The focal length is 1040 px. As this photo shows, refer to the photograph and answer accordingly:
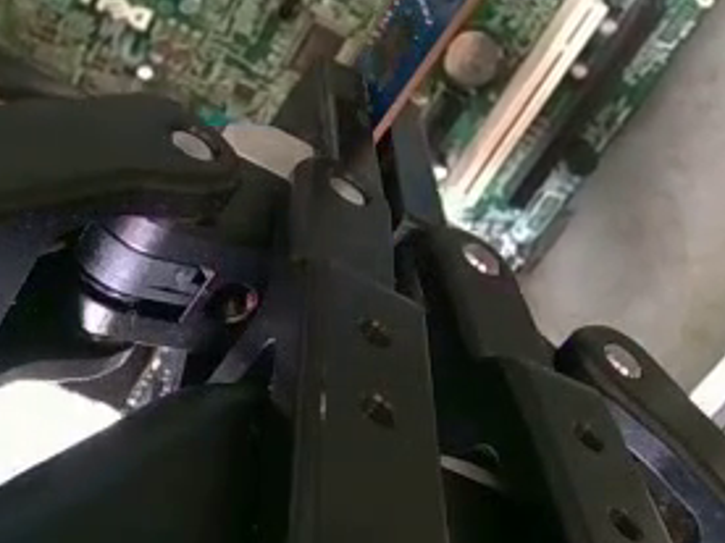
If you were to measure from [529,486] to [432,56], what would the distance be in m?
0.076

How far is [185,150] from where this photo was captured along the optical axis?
4.49 inches

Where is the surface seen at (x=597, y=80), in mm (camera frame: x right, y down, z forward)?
(81, -66, 358)

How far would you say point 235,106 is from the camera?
1.209 feet

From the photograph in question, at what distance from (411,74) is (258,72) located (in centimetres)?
22.2

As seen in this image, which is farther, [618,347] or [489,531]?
[618,347]

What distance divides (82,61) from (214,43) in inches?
1.86

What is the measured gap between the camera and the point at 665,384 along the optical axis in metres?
0.120

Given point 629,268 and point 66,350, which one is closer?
point 66,350

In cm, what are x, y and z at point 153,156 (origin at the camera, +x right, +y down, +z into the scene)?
(-2.2, -1.2, 10.9)

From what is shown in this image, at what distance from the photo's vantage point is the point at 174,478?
77 millimetres

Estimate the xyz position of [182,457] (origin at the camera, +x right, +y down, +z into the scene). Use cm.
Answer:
(-1.4, 1.4, 7.9)

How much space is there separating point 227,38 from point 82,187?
26.5 centimetres

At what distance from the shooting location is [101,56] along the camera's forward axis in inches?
13.98

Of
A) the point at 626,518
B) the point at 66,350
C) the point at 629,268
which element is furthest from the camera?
the point at 629,268

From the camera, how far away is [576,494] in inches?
3.33

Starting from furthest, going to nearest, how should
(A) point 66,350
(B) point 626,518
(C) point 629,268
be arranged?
(C) point 629,268, (A) point 66,350, (B) point 626,518

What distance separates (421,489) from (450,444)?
0.084ft

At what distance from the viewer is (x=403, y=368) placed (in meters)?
0.090

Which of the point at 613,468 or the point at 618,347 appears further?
the point at 618,347

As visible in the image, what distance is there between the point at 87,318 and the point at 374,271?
3.0cm

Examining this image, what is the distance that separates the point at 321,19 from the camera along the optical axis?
0.351 m

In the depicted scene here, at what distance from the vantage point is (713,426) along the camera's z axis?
116mm
